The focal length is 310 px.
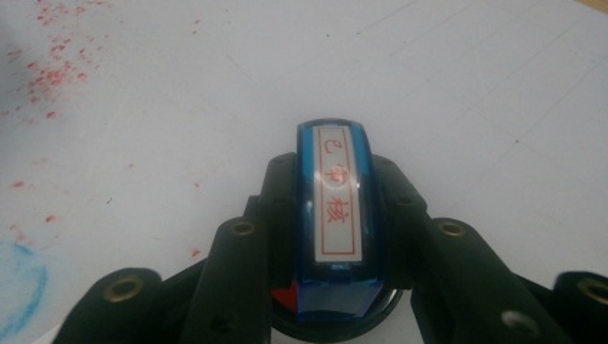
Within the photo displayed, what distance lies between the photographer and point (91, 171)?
0.512 feet

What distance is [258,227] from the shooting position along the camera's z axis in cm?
7.3

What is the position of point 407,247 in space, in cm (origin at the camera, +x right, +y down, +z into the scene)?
(2.6, 1.9, 7.7)

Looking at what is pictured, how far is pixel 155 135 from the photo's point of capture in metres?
0.168

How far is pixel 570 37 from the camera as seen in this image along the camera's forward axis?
0.211 meters

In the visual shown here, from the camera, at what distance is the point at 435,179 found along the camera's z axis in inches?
6.04

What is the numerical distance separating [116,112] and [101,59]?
0.051 meters

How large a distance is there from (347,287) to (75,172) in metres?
0.150

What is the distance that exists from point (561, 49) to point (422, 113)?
0.387 ft

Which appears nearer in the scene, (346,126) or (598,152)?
(346,126)

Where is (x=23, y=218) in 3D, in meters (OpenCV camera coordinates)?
(-0.129, 0.022, 0.143)

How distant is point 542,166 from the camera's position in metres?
0.157

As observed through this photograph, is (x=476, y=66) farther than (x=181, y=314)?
Yes

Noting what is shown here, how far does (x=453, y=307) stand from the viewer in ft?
0.180

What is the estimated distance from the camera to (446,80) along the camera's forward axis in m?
0.190

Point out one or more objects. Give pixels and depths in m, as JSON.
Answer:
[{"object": "blue stamp", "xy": [337, 215], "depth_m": 0.084}]

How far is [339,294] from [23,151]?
18.1cm

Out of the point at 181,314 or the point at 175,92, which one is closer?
the point at 181,314
